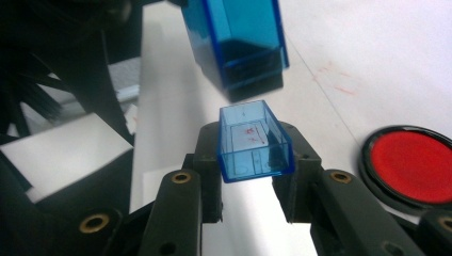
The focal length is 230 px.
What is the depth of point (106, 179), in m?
0.234
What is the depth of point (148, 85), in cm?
28.6
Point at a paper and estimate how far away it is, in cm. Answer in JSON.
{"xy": [55, 157], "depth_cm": 25.1}
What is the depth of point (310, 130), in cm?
20.8
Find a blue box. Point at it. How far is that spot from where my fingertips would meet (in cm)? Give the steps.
Where the fingertips would meet: at (243, 141), depth ≈ 11.2 cm
Blue box: at (255, 153), depth ≈ 7.7 cm
Forward = object depth − fingertip depth = 7.7 − 11.2 = -3.5 cm
Right of the fingertips ≈ 0.1 cm
Down from the fingertips ≈ 0.2 cm
Distance = √(forward² + right² + down²) = √((-3.5)² + 0.1² + 0.2²) = 3.5 cm
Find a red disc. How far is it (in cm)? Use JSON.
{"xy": [409, 157], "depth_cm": 16.6}
